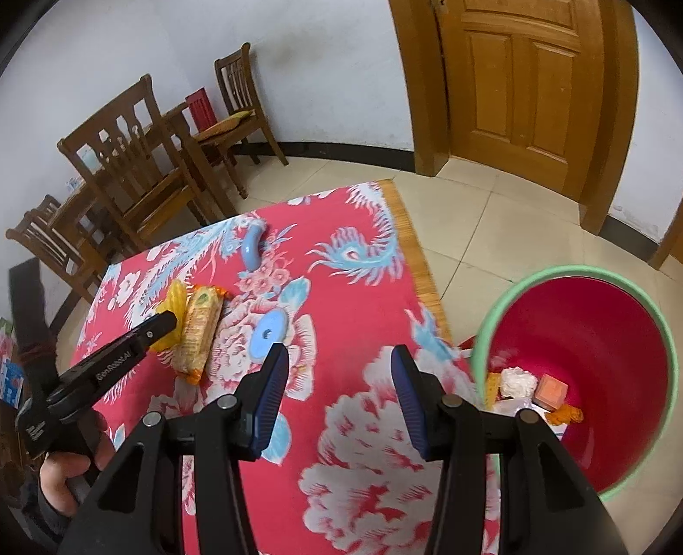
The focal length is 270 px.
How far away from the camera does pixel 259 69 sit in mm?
1251

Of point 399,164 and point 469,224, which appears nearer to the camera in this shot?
point 469,224

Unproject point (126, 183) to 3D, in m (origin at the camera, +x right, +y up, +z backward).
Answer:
(-0.817, 0.363, -0.719)

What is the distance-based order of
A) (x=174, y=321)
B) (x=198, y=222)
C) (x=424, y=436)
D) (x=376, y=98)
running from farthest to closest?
(x=198, y=222), (x=376, y=98), (x=174, y=321), (x=424, y=436)

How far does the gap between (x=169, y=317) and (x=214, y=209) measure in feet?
4.39

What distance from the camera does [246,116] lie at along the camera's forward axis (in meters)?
1.41

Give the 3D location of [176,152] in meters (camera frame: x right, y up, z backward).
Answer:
(-0.663, 0.508, -0.840)

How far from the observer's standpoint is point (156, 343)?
0.20 metres

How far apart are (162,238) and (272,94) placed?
1234 mm

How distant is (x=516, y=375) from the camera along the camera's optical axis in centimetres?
33.4

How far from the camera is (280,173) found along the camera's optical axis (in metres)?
1.65

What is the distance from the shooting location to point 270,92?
137.7 centimetres

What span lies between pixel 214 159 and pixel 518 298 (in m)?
1.62

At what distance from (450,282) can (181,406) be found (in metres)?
0.85

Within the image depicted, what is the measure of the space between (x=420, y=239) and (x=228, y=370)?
0.93 m

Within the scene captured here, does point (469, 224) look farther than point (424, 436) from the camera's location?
Yes

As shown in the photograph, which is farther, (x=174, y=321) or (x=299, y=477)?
(x=174, y=321)

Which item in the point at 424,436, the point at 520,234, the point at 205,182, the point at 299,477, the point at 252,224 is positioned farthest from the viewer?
the point at 205,182

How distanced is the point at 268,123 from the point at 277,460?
1.97m

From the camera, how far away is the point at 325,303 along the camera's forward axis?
229mm

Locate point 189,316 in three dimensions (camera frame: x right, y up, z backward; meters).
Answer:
(-0.146, -0.037, -0.225)

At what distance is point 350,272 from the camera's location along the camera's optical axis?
0.24 metres

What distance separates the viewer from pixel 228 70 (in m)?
1.26
